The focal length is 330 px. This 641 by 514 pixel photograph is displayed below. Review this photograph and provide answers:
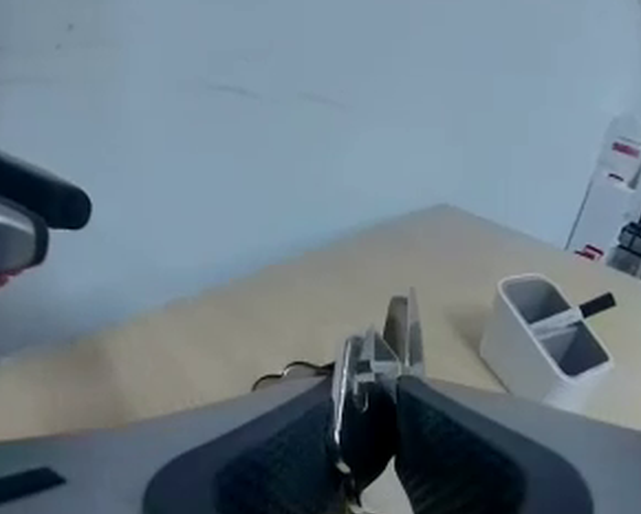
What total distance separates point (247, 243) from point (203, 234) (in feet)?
0.30

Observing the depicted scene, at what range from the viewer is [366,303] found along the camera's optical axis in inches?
16.81

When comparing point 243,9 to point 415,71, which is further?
point 415,71

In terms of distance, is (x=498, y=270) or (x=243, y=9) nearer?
(x=243, y=9)

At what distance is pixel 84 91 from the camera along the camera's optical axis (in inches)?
15.73

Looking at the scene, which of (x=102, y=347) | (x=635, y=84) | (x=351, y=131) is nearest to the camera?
(x=102, y=347)

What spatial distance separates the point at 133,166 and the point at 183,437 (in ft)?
1.73

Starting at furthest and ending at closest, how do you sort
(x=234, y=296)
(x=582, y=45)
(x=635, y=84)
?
(x=635, y=84) → (x=582, y=45) → (x=234, y=296)

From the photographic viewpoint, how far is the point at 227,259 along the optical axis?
0.66m

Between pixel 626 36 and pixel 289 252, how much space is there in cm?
245.3

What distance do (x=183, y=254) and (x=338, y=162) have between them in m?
0.36

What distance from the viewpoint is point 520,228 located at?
54.77 inches

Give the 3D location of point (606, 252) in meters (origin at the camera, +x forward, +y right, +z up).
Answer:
(1.856, 2.016, -0.026)

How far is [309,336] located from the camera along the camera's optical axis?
0.36 meters

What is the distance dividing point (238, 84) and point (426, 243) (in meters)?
0.45

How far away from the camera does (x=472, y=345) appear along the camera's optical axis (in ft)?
1.21

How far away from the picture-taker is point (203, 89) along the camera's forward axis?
1.592 ft

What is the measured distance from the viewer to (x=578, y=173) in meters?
1.60

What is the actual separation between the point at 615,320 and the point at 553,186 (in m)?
1.32

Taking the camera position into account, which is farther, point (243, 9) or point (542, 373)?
point (243, 9)

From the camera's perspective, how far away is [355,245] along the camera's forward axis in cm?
57.6

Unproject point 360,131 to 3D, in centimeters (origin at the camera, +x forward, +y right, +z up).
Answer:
(67.8, 8.2, 27.0)

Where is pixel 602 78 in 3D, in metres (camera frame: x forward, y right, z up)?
(1.287, 1.559, 0.971)
